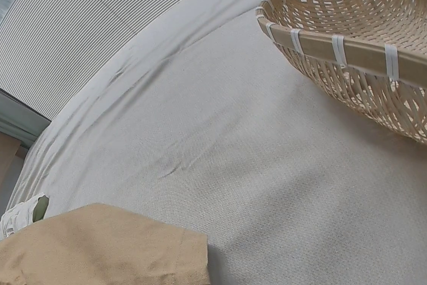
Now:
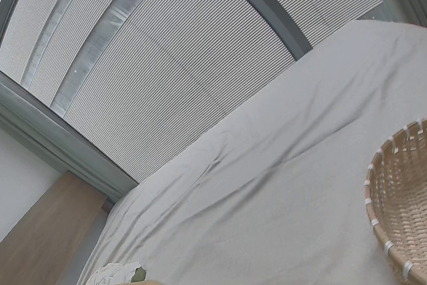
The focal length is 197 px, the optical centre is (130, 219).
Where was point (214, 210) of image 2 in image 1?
[109, 114]
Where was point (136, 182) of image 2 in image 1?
[49, 120]
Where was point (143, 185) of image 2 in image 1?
[54, 121]
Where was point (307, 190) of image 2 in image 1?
[204, 64]
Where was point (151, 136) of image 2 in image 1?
[59, 66]
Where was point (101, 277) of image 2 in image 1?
[8, 218]
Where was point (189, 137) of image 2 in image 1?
[100, 63]
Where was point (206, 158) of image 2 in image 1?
[111, 74]
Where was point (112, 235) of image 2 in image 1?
[25, 177]
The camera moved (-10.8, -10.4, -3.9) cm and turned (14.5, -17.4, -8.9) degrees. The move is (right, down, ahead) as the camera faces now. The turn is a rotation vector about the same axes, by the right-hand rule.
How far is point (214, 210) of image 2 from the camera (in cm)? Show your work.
Match in image 1: (109, 114)
Lens distortion: too large to triangulate
Estimated depth: about 50.8 cm
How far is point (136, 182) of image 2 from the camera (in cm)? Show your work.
Match in image 1: (49, 120)
Lens distortion: too large to triangulate
Estimated depth: about 147.8 cm
